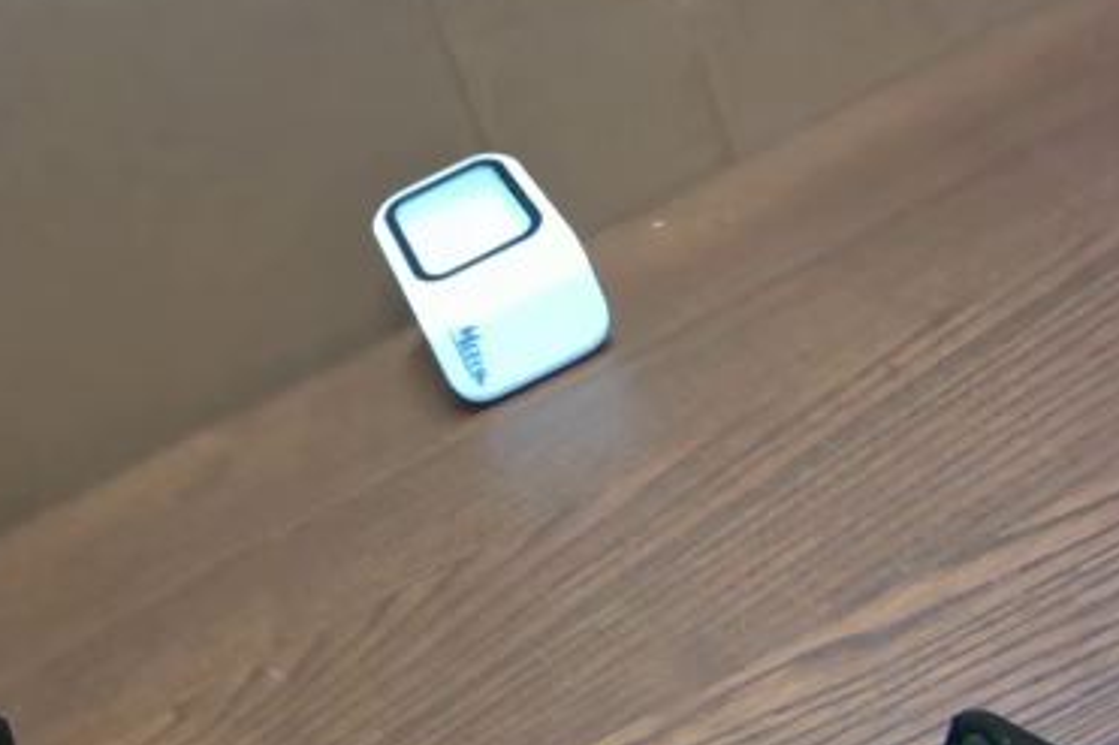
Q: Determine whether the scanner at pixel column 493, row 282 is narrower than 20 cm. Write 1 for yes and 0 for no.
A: 1
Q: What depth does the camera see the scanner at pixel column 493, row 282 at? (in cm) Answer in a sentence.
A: Relative to the camera, the scanner at pixel column 493, row 282 sits at a depth of 47.7 cm.
